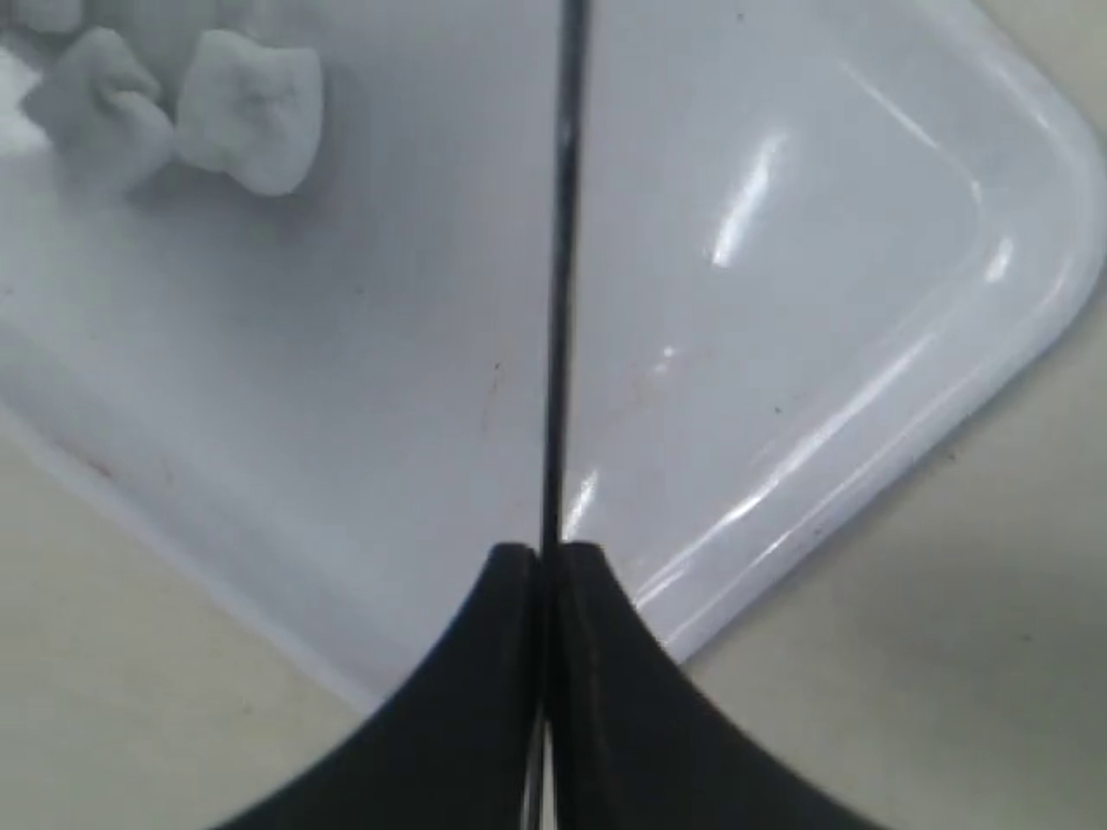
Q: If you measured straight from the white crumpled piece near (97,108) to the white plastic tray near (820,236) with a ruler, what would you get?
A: I'd say 14.8 centimeters.
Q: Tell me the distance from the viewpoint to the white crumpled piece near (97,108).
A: 17.5 centimeters from the camera.
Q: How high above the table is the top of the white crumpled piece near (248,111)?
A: It reaches 1.8 centimeters.
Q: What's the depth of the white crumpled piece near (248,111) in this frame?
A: 15.5 centimeters, roughly.
